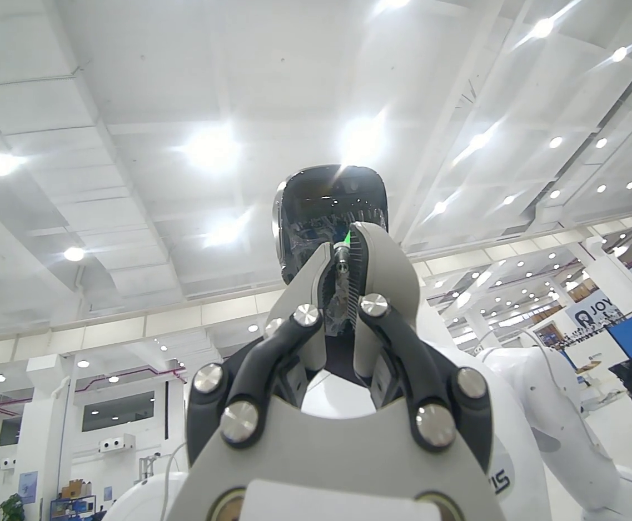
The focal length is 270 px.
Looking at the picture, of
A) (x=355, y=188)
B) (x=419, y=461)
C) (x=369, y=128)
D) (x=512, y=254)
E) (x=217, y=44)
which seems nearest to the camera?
(x=419, y=461)

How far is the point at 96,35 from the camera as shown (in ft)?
9.13

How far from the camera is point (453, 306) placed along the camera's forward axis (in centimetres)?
649.3

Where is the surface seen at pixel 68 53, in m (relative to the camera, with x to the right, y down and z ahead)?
(-2.937, -2.415, 2.859)

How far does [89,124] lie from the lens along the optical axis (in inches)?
127.22

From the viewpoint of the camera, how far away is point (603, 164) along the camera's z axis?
4.36 m

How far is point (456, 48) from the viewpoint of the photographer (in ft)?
9.80

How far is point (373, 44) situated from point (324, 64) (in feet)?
2.09

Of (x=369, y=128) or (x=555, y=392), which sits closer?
(x=555, y=392)

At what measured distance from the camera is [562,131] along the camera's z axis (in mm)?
3910

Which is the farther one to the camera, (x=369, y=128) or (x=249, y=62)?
(x=369, y=128)

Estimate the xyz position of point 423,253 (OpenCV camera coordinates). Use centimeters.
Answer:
(249.1, -16.3, 582.1)

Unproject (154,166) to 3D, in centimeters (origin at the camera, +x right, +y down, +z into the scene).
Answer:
(-228.9, -134.4, 380.2)

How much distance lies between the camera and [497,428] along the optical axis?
0.24m

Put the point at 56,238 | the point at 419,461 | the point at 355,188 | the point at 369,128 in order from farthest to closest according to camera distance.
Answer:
the point at 56,238, the point at 369,128, the point at 355,188, the point at 419,461

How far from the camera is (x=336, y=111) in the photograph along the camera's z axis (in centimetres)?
351.5

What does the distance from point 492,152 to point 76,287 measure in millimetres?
7693

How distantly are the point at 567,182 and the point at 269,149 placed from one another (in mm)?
5677

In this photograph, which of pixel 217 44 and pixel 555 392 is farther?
pixel 217 44

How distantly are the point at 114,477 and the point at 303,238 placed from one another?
730.0 cm

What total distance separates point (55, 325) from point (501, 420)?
6.40 meters

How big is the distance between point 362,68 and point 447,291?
5.39 meters

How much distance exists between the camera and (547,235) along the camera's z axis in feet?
18.23
